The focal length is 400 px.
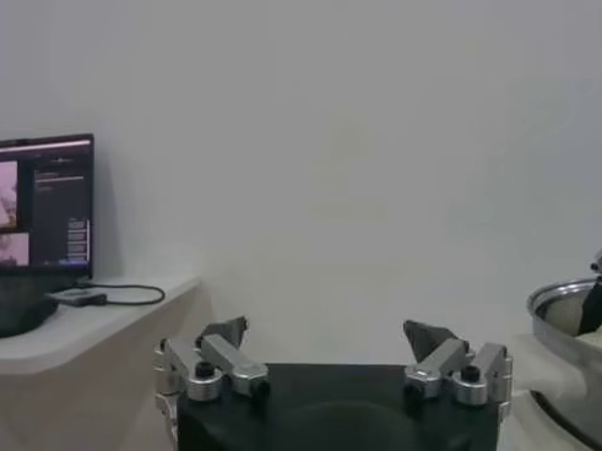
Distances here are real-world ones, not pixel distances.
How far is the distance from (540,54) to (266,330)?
0.616m

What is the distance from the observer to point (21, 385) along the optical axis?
820 mm

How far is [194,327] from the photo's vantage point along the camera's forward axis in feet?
2.400

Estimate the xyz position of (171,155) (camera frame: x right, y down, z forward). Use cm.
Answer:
(-23.2, -12.6, 72.6)

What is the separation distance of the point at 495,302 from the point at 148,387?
63.5 centimetres

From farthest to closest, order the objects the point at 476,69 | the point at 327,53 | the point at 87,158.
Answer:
the point at 87,158
the point at 327,53
the point at 476,69

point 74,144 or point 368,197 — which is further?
point 74,144

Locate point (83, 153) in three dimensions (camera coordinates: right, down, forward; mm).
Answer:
(-384, -127, 720)

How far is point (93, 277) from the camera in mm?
765

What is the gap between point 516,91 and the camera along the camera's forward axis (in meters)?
0.602

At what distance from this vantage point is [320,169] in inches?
26.37

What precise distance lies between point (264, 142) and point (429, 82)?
0.932 ft

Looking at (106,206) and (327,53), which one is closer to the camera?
(327,53)

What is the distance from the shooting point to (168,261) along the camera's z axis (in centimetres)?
73.6

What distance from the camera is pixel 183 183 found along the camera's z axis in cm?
72.3

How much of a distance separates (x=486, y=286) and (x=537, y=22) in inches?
15.93

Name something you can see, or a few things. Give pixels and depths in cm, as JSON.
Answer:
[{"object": "laptop", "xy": [6, 231], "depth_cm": 74.3}]

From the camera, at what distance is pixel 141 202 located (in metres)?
0.742
